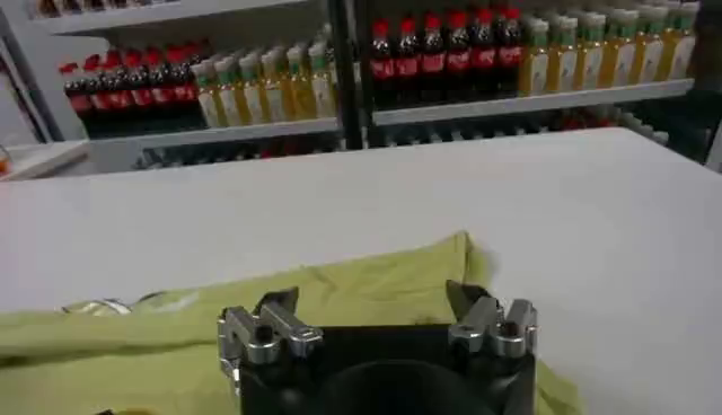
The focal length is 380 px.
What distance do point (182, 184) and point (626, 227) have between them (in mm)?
610

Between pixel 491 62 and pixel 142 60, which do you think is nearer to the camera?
pixel 491 62

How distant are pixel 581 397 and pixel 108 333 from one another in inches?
13.75

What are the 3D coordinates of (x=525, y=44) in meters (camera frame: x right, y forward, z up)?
(0.440, 1.023, 0.469)

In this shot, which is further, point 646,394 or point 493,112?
point 493,112

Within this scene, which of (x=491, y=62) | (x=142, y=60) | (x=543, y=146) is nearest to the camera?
(x=543, y=146)

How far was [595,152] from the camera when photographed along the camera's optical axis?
1.760 feet

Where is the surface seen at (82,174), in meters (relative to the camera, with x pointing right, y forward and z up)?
(-0.743, 0.972, 0.107)

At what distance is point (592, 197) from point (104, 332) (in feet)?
1.660

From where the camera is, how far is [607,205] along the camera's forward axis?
410mm

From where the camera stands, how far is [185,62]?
3.669ft

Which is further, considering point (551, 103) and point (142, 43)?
point (142, 43)

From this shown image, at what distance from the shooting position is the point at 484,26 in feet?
3.288

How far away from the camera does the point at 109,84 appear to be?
1131 mm

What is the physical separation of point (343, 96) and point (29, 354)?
848 millimetres

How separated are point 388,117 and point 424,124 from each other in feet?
0.838

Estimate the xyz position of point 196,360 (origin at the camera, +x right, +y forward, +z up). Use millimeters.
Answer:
(-127, 279, -109)

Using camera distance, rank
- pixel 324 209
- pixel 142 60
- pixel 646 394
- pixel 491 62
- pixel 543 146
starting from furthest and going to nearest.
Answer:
pixel 142 60 → pixel 491 62 → pixel 543 146 → pixel 324 209 → pixel 646 394

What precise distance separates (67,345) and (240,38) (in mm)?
1260

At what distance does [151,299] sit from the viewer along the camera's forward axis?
1.136ft

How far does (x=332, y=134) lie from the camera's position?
53.43 inches

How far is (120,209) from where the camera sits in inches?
21.58

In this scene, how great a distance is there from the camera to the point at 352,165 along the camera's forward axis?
1.940ft
